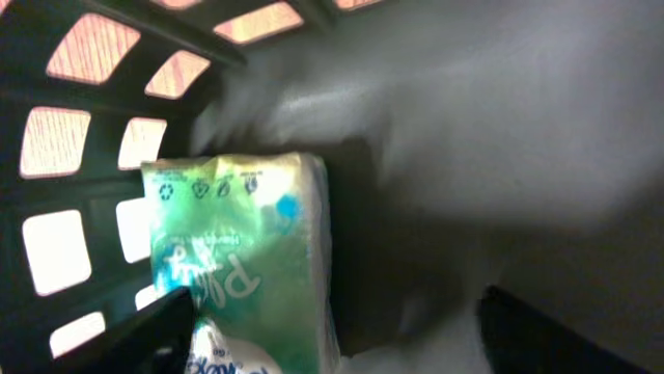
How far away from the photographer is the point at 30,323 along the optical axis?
0.255ft

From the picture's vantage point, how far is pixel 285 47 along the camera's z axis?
10.2cm

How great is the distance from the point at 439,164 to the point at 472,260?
0.030m

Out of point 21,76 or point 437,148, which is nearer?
point 21,76

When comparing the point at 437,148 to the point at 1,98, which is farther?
the point at 437,148

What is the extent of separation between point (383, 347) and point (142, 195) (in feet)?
0.306

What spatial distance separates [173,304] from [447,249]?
0.255 feet

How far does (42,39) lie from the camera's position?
0.216ft

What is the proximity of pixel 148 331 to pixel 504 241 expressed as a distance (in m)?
0.095

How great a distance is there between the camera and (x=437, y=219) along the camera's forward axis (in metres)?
0.100

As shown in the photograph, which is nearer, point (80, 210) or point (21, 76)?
point (21, 76)

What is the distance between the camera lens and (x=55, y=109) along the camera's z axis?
7.7 cm

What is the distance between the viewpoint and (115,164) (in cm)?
9.7

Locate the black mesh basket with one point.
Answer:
[92,156]

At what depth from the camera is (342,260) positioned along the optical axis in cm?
11.0

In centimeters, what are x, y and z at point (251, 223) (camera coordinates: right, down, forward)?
(-2.1, 0.9, 8.6)

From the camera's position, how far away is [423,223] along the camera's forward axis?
10.2 cm

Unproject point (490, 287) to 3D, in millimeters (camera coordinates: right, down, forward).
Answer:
(46, 29, 99)
